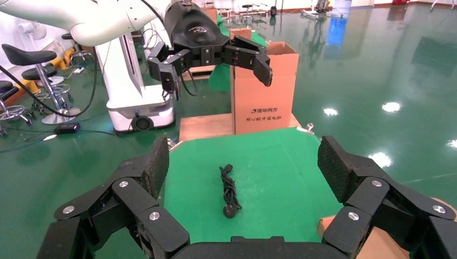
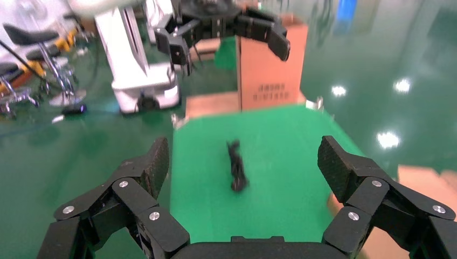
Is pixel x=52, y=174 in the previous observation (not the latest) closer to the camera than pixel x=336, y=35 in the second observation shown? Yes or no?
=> Yes
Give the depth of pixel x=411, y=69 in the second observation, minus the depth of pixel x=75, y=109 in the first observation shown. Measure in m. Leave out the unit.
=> -0.231
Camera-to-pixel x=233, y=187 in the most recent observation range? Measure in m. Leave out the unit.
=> 0.594
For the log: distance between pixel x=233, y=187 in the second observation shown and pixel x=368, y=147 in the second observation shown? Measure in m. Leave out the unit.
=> 0.414
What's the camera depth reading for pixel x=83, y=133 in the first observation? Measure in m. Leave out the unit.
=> 1.039
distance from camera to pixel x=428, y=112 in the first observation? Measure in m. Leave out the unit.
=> 1.071
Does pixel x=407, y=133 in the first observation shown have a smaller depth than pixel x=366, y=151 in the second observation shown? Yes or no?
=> No
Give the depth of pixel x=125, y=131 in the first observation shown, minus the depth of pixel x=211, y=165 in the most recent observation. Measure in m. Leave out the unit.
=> 0.356
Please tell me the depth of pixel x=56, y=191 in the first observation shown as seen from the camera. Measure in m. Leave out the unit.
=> 0.759
